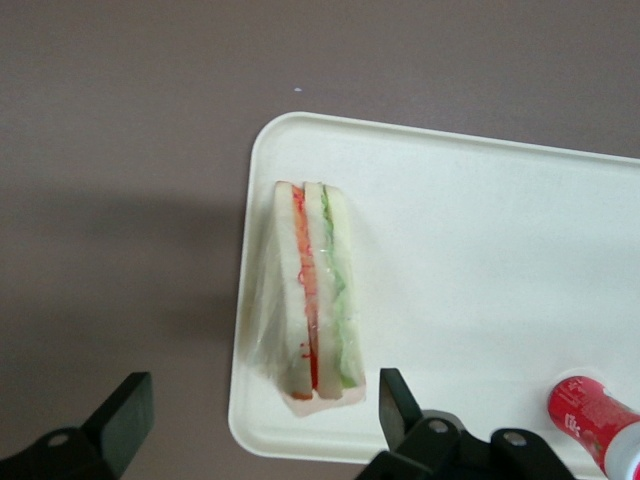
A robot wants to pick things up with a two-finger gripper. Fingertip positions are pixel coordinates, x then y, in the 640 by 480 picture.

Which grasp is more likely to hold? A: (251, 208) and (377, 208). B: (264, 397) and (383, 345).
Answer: B

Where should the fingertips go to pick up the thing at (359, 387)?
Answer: [[264, 282], [368, 275]]

